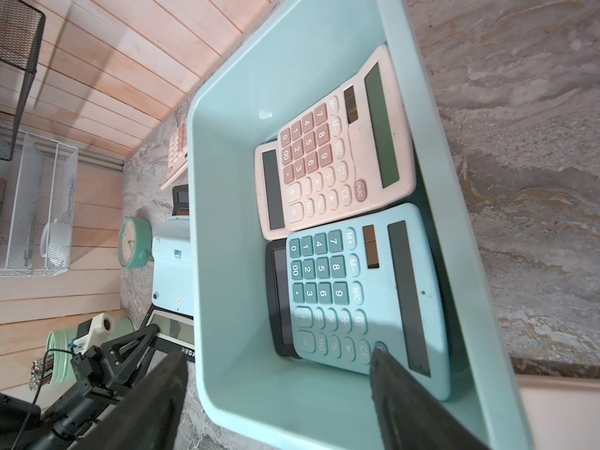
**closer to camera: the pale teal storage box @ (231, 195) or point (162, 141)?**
the pale teal storage box @ (231, 195)

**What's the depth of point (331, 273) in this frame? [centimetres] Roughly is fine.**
24 cm

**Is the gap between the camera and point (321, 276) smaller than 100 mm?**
no

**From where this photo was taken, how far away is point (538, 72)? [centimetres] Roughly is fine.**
22 cm

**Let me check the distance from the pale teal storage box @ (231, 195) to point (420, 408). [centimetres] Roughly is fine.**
25 cm

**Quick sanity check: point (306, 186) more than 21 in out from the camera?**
no

